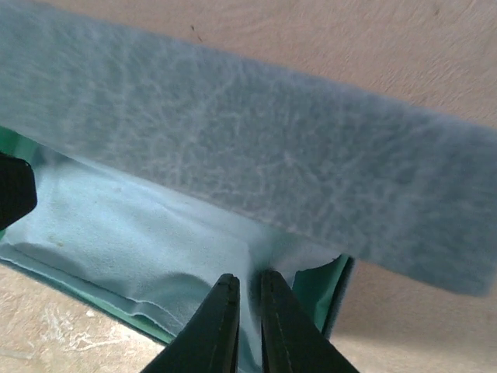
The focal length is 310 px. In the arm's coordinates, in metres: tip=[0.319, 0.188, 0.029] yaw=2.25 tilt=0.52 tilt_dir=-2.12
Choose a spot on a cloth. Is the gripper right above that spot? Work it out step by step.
Cloth: pixel (140, 246)
Going straight down, the gripper lands at: (259, 277)
Error right in the image ~ -0.049 m
Error up in the image ~ 0.008 m
Image right, in the arm's axes = (cos(yaw), sin(yaw)) = (cos(2.25), sin(2.25)) = (-0.628, 0.778)
Image up, in the arm's axes = (-sin(yaw), cos(yaw)) = (-0.778, -0.628)
Move = error right * image right + error up * image up = -0.049 * (-0.628, 0.778) + 0.008 * (-0.778, -0.628) = (0.025, -0.043) m
Target = tip + move = (0.319, 0.188) + (0.025, -0.043) = (0.344, 0.145) m
Length of the move = sqrt(0.025**2 + (-0.043)**2) = 0.050 m
Lined up (within 0.02 m)? 0.050 >= 0.02, so no
